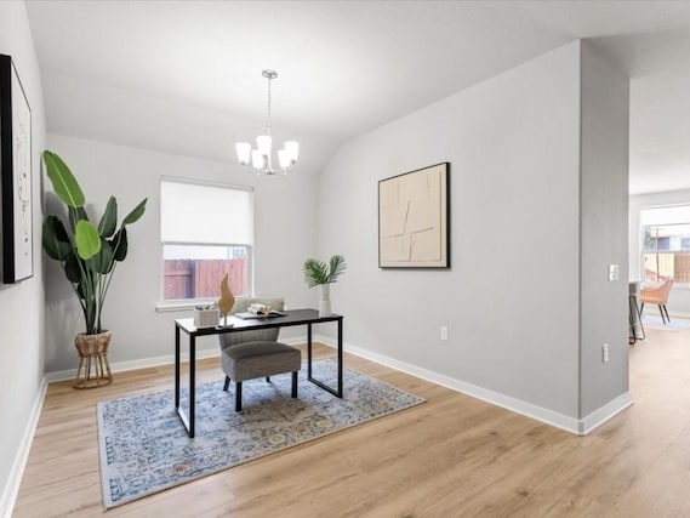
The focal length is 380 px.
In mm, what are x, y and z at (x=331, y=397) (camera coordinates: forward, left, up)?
(3255, 109, -1180)

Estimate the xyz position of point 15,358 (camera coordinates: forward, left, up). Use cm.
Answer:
(215, 180, -54)

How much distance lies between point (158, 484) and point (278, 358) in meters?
1.15

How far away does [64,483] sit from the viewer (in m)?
2.07

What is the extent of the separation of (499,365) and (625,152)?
1969 mm

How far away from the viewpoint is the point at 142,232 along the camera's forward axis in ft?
14.1

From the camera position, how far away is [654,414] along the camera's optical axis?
281 centimetres

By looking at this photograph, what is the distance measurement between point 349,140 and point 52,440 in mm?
4052

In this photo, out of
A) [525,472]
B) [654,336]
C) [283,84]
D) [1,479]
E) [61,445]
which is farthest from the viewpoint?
[654,336]

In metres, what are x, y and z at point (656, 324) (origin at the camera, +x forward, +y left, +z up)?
(6.51, -5.51, -1.15)

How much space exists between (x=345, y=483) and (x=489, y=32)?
292cm

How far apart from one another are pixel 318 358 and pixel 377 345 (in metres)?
0.73

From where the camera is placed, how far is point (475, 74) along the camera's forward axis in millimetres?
3072

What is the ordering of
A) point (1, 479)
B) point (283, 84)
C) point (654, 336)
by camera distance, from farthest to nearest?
point (654, 336) > point (283, 84) > point (1, 479)

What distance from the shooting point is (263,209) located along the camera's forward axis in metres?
5.12

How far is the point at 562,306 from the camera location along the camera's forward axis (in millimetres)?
2646

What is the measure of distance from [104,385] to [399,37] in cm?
392

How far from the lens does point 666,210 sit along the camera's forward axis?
764 cm

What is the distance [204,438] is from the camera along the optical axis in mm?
2539

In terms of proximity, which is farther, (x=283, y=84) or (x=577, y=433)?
(x=283, y=84)

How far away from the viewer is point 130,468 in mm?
2181

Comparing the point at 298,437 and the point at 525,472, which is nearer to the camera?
the point at 525,472

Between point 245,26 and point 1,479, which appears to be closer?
point 1,479
